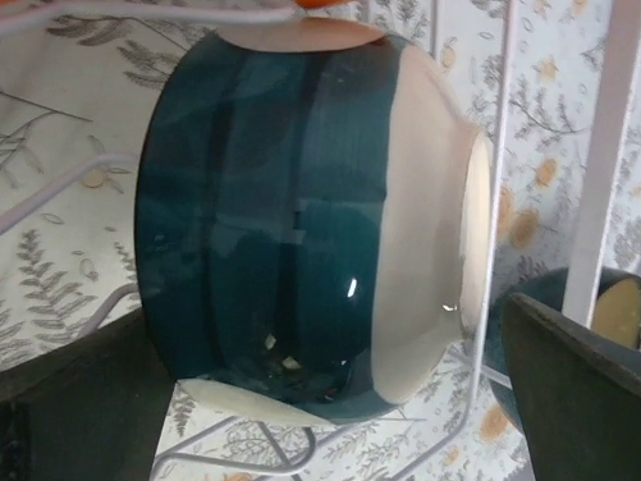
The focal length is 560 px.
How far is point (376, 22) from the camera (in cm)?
23.9
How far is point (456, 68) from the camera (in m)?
0.277
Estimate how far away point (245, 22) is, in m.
0.202
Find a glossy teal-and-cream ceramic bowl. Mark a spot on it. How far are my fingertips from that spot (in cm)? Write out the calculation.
Where the fingertips would meet: pixel (341, 304), depth ~ 14.9 cm
Glossy teal-and-cream ceramic bowl: pixel (284, 218), depth ~ 10.1 cm
Ahead = object depth - fingertip depth = 10.1 - 14.9 = -4.8 cm
Right of the fingertips ~ -1.0 cm
Down from the fingertips ~ -2.2 cm
Total distance = sqrt(ahead**2 + right**2 + down**2) = sqrt((-4.8)**2 + (-1.0)**2 + (-2.2)**2) = 5.4 cm
